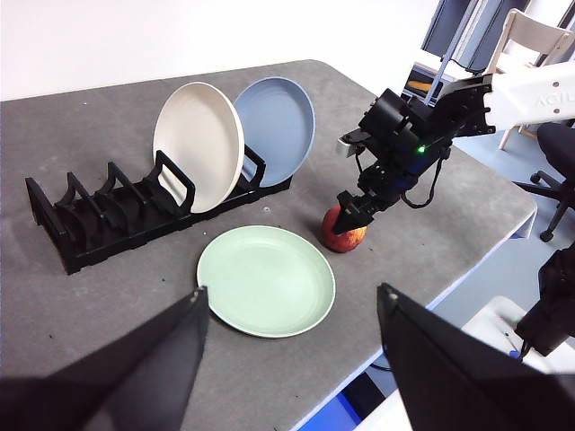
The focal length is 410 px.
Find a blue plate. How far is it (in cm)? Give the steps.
Pixel: (274, 108)
Opposite edges: (263, 79), (294, 172)
Size in the image = sqrt((294 - 263)^2 + (172 - 79)^2) = 98 px
True size ≈ 18.4 cm
Depth = focal length * true size / size in the image = 410 * 18.4 / 98 = 77.0 cm
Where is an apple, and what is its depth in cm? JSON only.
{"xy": [346, 241], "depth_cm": 66.6}
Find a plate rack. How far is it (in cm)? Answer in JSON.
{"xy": [91, 228], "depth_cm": 58.0}
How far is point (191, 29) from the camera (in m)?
0.946
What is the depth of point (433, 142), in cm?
51.8
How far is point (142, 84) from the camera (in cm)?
93.7
